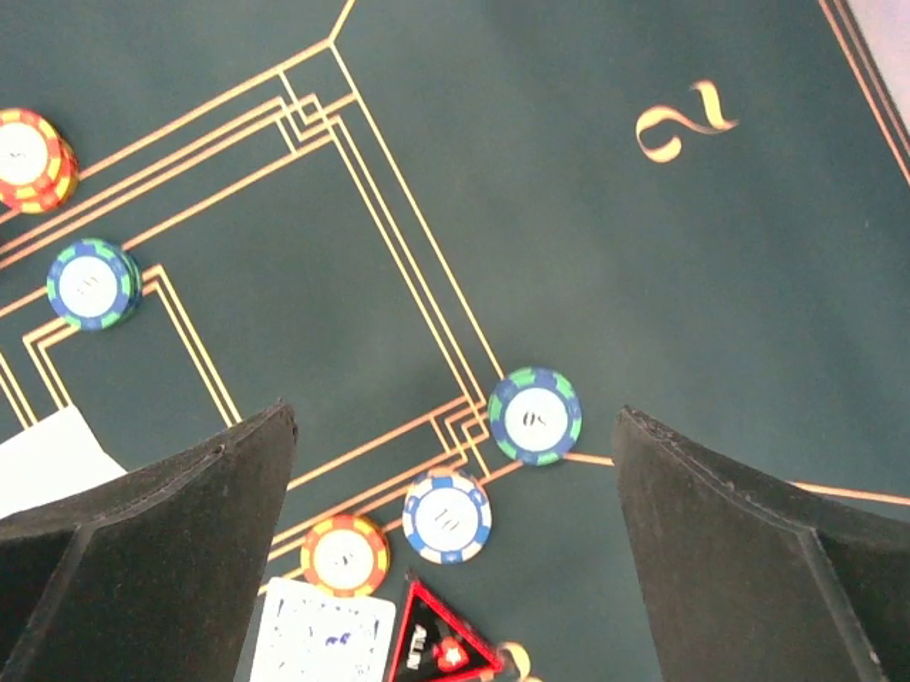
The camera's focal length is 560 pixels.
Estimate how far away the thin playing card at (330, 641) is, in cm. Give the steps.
Real size: about 6.3 cm
Edges: (261, 628), (386, 652)
Size in the image = sqrt((386 - 261)^2 + (652 - 628)^2) = 127 px
Distance = focal length * real size / size in the image = 560 * 6.3 / 127 = 27.8 cm
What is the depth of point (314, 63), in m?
0.262
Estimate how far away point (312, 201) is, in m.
0.264
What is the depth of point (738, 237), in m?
0.261
